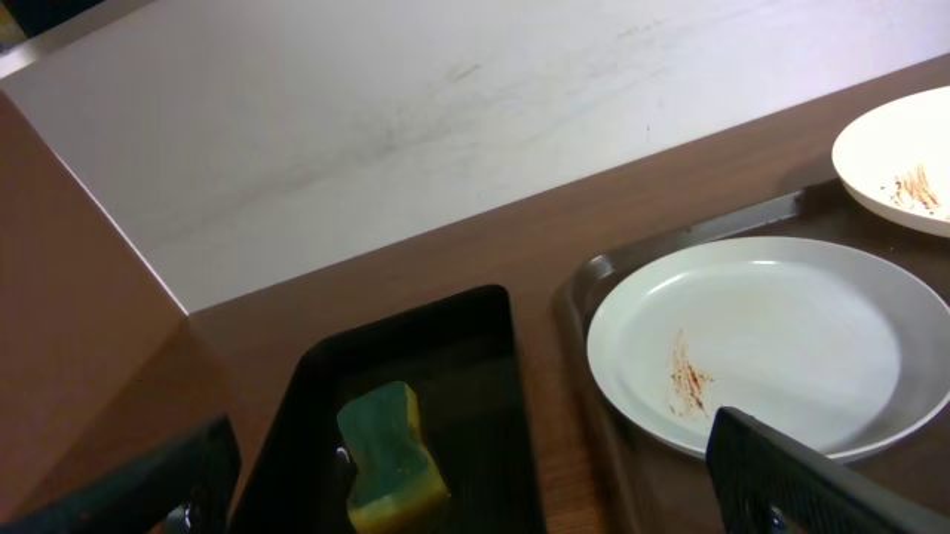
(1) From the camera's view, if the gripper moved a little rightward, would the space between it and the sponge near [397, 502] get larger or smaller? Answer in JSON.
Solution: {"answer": "larger"}
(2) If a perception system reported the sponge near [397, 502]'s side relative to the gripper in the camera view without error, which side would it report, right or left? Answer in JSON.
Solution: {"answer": "left"}
